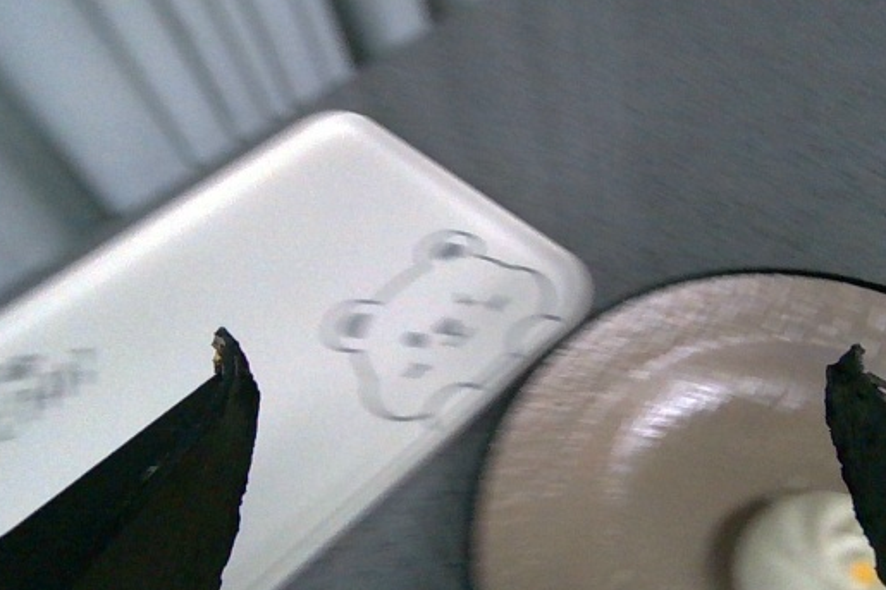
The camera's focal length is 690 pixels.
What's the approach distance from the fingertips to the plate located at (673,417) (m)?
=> 0.13 metres
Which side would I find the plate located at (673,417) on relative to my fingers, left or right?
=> right
